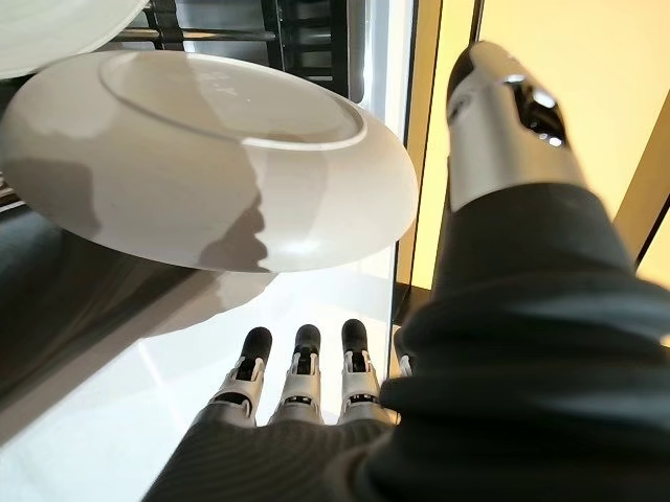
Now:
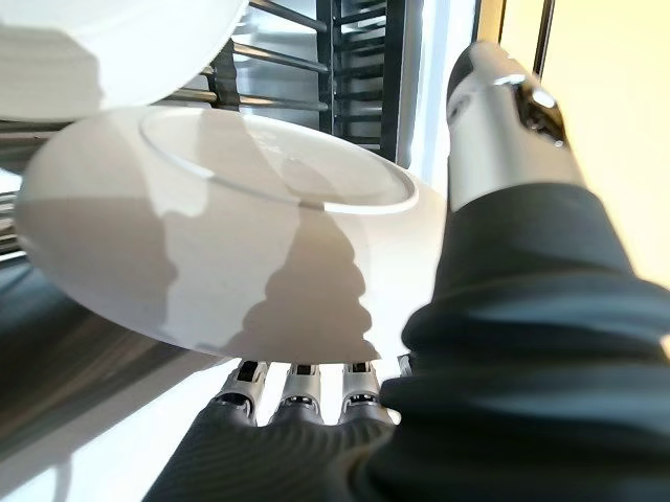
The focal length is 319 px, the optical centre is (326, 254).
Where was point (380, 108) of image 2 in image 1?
[329, 34]
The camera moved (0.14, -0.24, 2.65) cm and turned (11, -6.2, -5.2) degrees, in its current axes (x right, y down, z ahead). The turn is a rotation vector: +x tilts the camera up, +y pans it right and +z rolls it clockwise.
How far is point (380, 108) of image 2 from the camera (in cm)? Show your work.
Same point in image 1: (329, 34)
Lens distortion: small
Corrected for the turn = (329, 34) rotated by (-11, 6.2, 5.2) degrees = (377, 116)
Disparity in y = 116 - 108 = 8 px, too small to triangulate
Estimated depth ~ 30.5 cm
